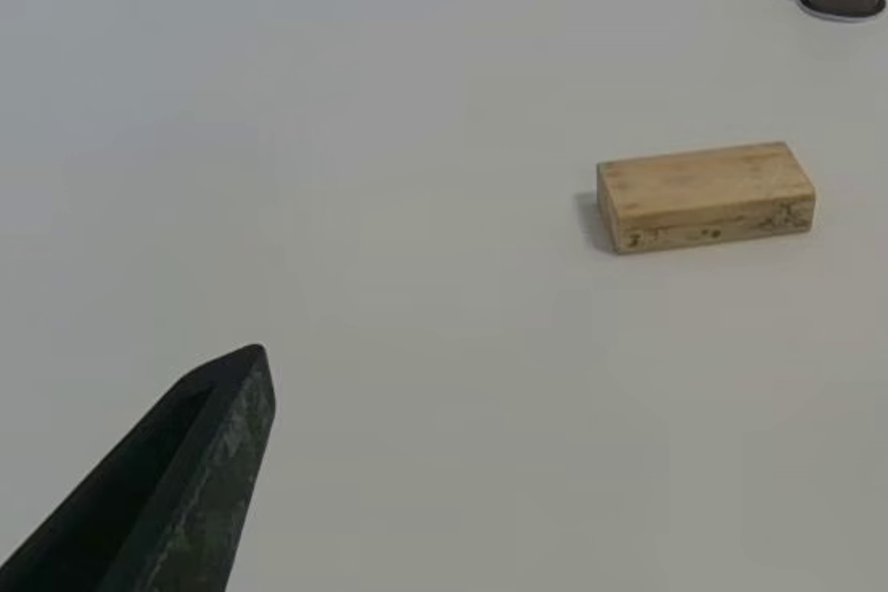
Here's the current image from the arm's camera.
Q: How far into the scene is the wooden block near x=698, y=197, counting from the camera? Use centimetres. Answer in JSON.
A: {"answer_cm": 30.1}
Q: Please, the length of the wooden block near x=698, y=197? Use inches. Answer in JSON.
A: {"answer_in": 2.5}
